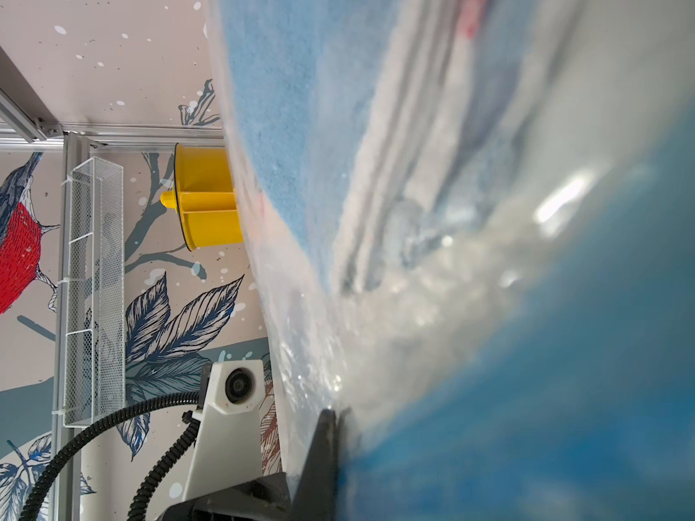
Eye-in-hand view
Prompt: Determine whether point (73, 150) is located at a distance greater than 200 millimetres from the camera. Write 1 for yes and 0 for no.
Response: 1

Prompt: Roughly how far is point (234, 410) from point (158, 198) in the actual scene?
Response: about 632 millimetres

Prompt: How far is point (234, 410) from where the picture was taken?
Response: about 195 millimetres

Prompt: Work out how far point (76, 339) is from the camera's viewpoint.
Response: about 508 millimetres

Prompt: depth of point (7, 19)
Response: about 410 millimetres

